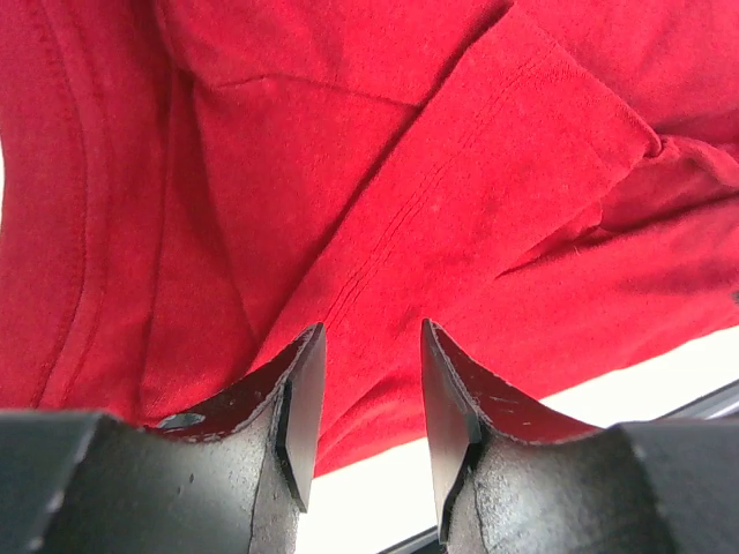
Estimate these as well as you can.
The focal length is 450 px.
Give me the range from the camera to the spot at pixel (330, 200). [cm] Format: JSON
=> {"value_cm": 15.9}
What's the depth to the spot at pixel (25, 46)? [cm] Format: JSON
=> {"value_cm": 10.9}
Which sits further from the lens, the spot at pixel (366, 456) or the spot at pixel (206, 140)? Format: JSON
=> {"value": "spot at pixel (366, 456)"}
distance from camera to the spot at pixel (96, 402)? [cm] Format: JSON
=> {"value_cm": 14.6}
